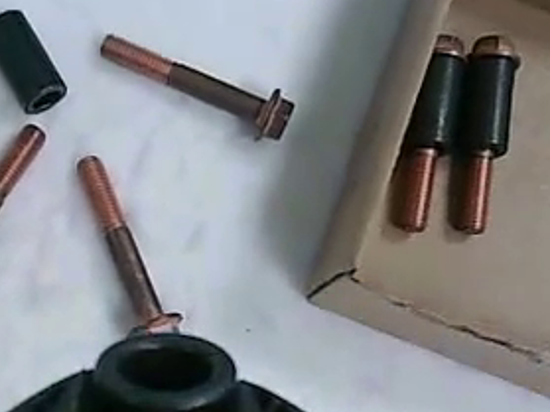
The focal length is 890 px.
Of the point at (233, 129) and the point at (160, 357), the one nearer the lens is the point at (160, 357).
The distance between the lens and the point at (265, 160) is 33 cm.
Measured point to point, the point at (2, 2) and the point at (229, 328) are 15 cm apart.
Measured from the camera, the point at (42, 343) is 30 cm away.
